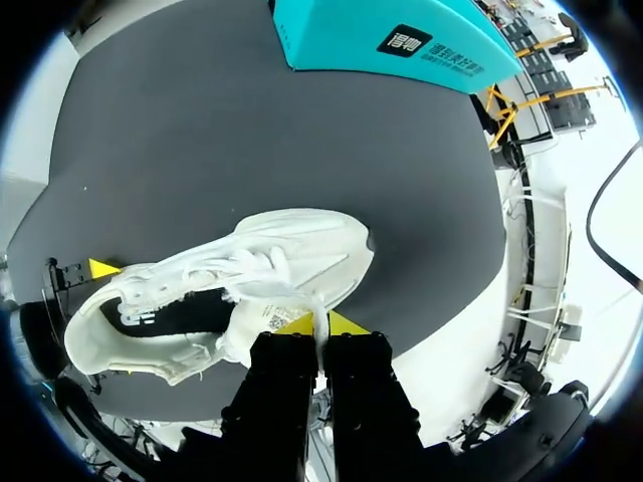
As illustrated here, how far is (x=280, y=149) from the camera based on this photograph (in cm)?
20.3

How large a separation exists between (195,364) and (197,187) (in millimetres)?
166

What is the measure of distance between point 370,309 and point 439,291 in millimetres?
125

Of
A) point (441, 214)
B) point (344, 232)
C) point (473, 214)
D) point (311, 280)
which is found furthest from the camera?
point (473, 214)

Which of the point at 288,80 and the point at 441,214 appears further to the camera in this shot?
the point at 441,214

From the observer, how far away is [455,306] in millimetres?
298

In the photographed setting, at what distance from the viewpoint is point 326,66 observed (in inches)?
7.98

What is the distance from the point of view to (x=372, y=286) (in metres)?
0.242

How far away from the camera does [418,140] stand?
0.840 ft

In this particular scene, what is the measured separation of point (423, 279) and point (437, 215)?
9.3cm

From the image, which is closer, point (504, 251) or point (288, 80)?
point (288, 80)

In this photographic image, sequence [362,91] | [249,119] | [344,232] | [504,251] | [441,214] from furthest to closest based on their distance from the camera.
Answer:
[504,251]
[441,214]
[362,91]
[249,119]
[344,232]

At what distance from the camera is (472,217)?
30.0 cm

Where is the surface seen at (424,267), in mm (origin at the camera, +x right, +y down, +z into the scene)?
(139, 42, 266)

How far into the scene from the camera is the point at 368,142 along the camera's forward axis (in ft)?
0.762

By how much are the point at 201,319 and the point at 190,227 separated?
3.53 inches

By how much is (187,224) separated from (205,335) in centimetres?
10.9

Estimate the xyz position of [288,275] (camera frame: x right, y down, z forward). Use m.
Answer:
(-0.023, 0.026, 0.139)

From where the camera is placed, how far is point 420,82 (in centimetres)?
25.8

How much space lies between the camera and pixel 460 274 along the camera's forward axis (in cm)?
29.6

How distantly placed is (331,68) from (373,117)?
87 mm

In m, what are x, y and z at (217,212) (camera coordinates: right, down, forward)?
(-0.103, -0.024, 0.188)

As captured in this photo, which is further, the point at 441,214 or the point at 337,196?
the point at 441,214
